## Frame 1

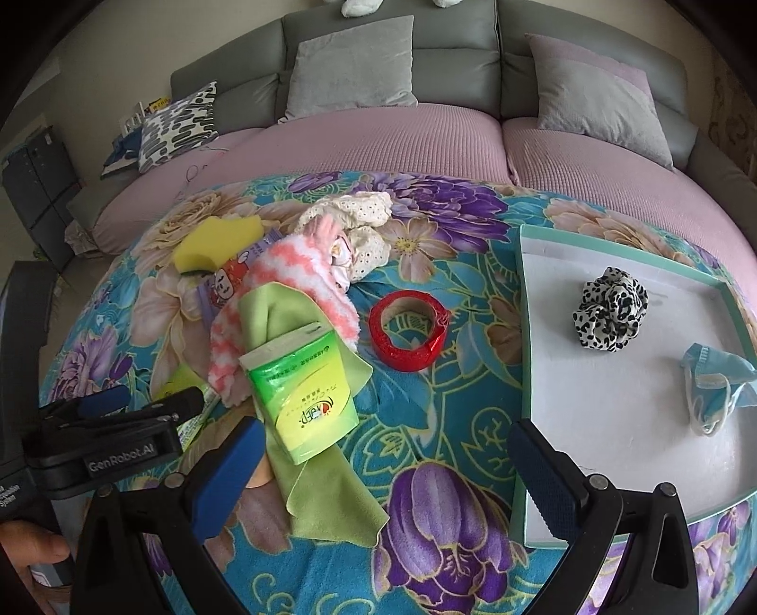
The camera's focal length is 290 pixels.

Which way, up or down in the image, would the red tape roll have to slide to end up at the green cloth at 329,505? down
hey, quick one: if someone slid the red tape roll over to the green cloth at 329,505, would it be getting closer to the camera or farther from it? closer
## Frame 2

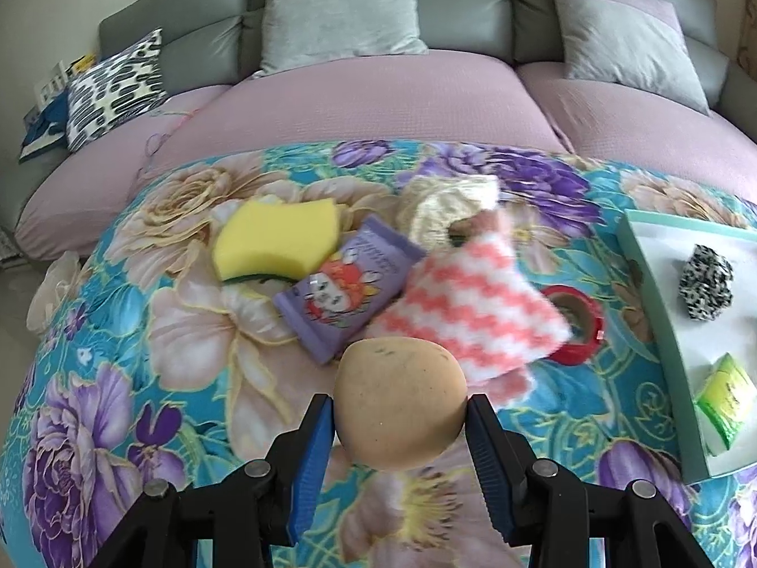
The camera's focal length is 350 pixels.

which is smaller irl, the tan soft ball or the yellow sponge tan soft ball
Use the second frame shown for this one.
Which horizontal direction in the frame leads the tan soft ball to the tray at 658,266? right
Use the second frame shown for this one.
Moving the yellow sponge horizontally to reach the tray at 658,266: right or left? right
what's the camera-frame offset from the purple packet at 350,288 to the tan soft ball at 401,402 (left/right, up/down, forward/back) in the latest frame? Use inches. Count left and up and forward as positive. -1.3, -1.8, -4.6
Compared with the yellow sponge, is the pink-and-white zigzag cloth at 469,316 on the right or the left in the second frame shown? right
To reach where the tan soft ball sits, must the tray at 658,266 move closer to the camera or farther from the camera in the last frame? closer
